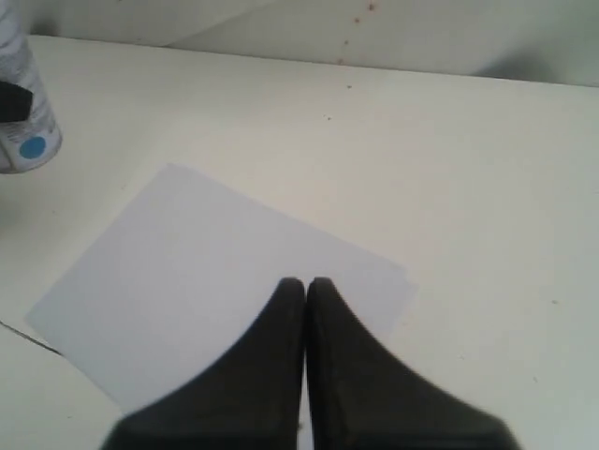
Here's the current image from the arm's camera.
### What's the lateral misalignment of the paper at (180, 276) relative to the jaws?
[A] 10.9 cm to the right
[B] 10.9 cm to the left
[B] 10.9 cm to the left

### how far ahead of the gripper tips is the paper at (180, 276) along its axis
[A] 41.6 cm
[B] 28.2 cm
[B] 28.2 cm

